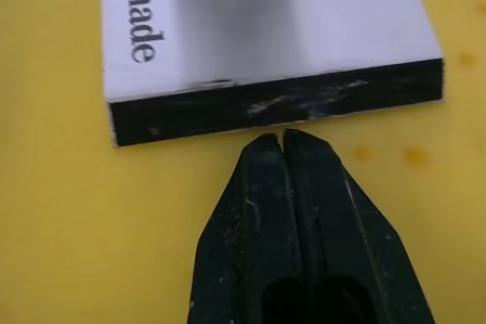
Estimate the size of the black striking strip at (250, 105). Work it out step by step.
True size ≈ 8.4 cm
Endpoints: (113, 124), (441, 79)
Size in pixels = √((441 − 113)² + (124 − 79)²) = 331 px
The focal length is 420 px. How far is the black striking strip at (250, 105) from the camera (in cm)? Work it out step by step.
Distance from the camera = focal length × true size / size in pixels = 420 × 8.4 / 331 = 10.7 cm
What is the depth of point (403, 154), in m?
0.103
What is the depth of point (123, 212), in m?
0.091
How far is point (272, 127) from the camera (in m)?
0.106
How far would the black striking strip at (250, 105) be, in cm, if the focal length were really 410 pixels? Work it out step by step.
Distance from the camera = focal length × true size / size in pixels = 410 × 8.4 / 331 = 10.4 cm
